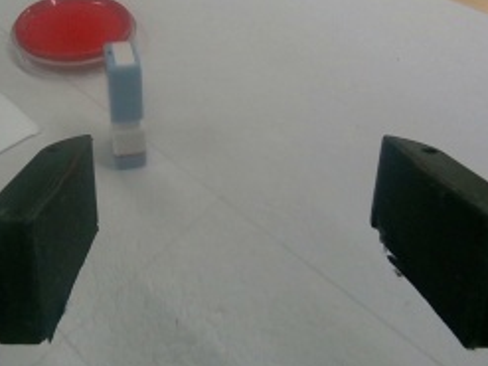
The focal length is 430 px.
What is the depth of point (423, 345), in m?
0.17
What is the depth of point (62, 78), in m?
0.27
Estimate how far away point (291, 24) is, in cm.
32.3
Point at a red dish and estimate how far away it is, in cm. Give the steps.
Location: (68, 24)
Opposite edges: (14, 30), (133, 30)
Apparent size = 133 - 14 = 119 px
Physical size ~ 7.6 cm
Distance from the camera = focal length * physical size / apparent size = 430 * 7.6 / 119 = 27.5 cm
